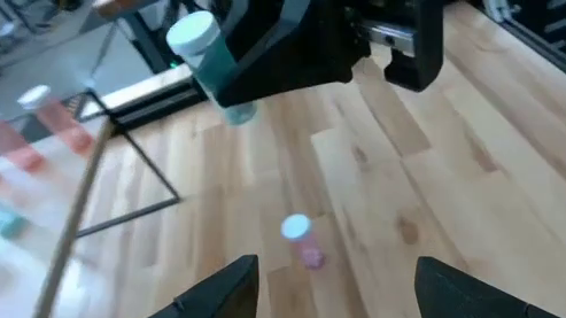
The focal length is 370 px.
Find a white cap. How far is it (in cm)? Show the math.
Pixel: (296, 224)
Edge pixels: (281, 227), (310, 227)
Size in pixels = 310 − 281 = 29 px
Real size ≈ 2.7 cm
Distance from the camera = focal length × real size / size in pixels = 370 × 2.7 / 29 = 34.4 cm
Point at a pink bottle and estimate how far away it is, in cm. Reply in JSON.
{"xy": [36, 101], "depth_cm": 33.7}
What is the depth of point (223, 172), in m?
0.522
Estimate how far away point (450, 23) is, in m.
0.589
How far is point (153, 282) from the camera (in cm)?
43.0
